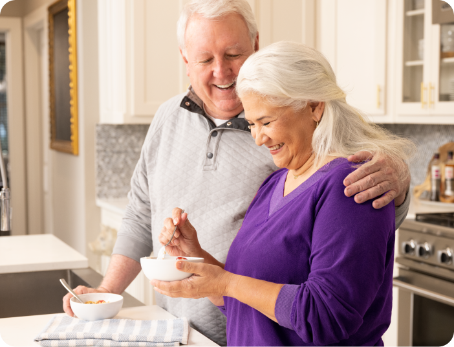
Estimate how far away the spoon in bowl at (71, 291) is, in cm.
132.5
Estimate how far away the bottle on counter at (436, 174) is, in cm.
300.4
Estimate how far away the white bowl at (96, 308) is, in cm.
127.6
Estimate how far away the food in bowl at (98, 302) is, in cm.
135.3
